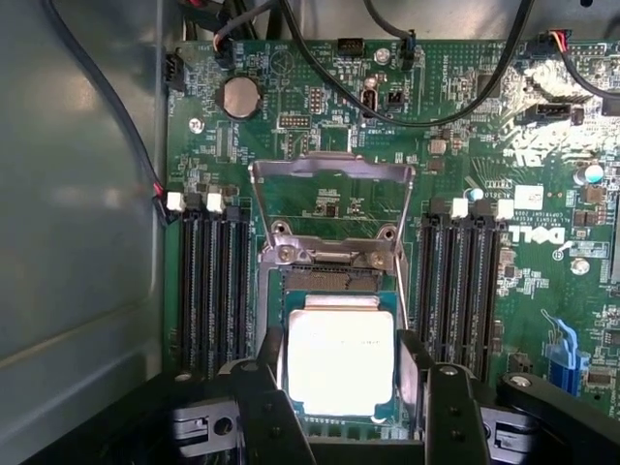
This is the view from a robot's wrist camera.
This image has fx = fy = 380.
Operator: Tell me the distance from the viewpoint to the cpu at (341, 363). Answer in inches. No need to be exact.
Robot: 6in
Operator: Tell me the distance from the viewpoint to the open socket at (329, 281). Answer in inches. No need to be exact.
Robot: 8in
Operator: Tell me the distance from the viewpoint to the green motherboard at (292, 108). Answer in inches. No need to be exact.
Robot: 8in
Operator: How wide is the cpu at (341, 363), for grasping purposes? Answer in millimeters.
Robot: 40mm
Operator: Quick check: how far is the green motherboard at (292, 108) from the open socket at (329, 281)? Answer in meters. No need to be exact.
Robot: 0.09m
